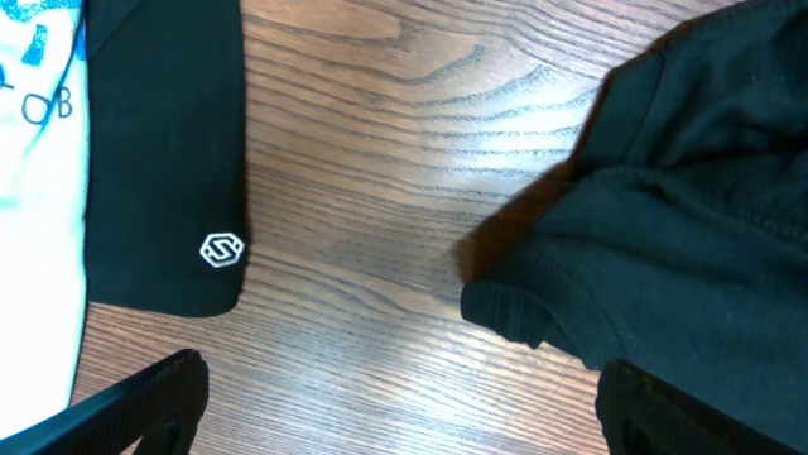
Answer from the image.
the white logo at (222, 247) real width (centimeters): 1.8
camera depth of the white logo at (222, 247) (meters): 0.198
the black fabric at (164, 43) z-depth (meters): 0.187
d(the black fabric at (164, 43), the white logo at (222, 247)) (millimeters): 97
